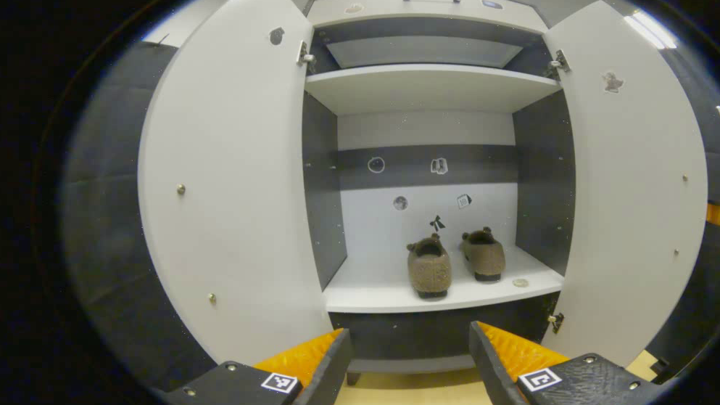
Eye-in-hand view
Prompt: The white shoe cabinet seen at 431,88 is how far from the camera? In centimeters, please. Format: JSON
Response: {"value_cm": 41.0}

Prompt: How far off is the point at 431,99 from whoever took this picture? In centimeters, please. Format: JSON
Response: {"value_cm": 48.4}

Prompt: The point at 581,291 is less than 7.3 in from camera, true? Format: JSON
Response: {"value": false}

